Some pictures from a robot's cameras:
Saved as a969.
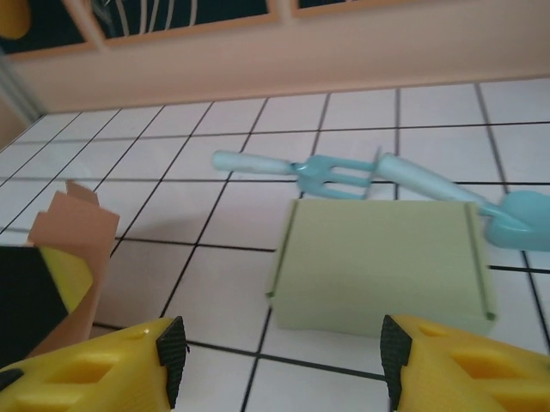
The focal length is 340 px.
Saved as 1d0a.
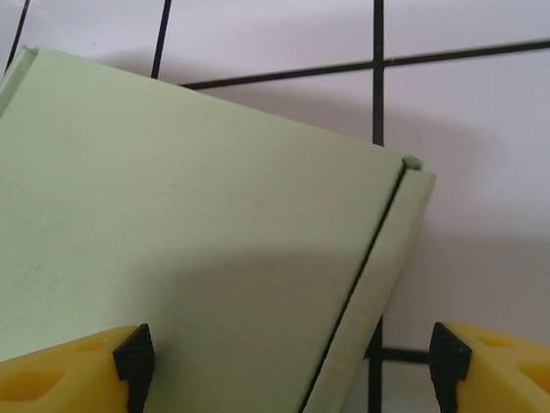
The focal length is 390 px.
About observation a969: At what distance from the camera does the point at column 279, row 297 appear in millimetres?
249 millimetres
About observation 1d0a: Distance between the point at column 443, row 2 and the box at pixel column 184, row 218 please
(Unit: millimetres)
121 millimetres
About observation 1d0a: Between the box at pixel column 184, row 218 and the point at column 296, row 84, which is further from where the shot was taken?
the point at column 296, row 84
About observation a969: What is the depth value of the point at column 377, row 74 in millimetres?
505 millimetres
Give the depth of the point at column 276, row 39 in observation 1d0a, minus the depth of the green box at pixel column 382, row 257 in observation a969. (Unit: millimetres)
-93 millimetres
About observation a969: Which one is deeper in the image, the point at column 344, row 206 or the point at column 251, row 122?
the point at column 251, row 122
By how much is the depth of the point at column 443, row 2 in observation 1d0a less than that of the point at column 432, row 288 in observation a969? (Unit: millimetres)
89 millimetres
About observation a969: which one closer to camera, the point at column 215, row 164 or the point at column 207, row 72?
the point at column 215, row 164
